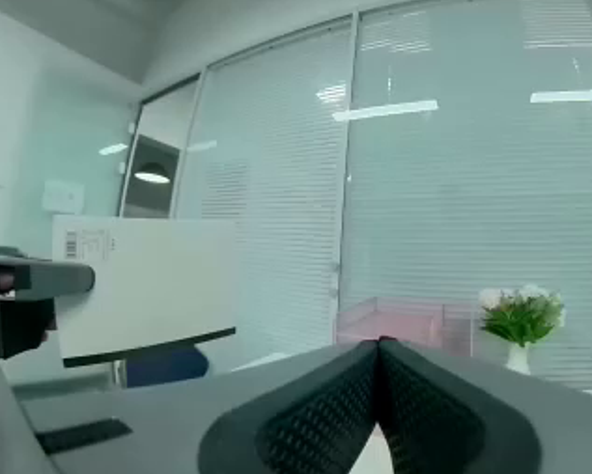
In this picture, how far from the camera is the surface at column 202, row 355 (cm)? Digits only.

138.8

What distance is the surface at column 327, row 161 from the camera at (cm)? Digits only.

113.0

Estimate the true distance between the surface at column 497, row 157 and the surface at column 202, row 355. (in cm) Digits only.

153.4

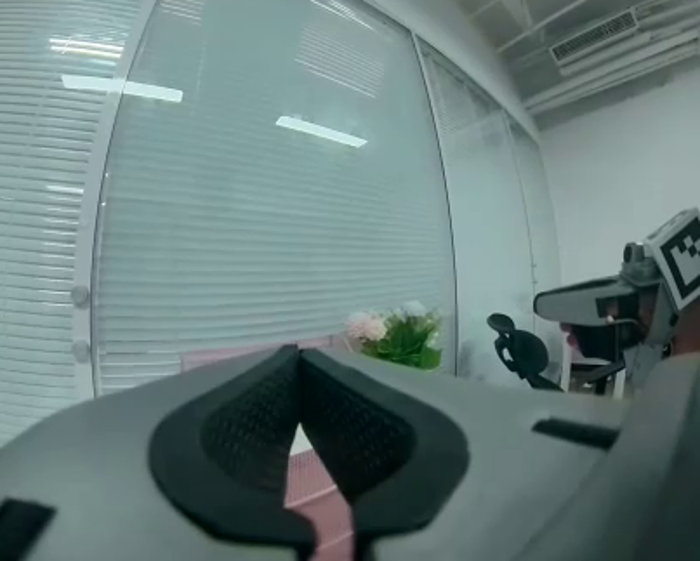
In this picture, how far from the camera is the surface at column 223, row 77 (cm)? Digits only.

44.9

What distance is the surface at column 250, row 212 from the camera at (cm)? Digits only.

51.3

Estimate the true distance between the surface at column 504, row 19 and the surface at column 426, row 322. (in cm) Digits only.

357.1

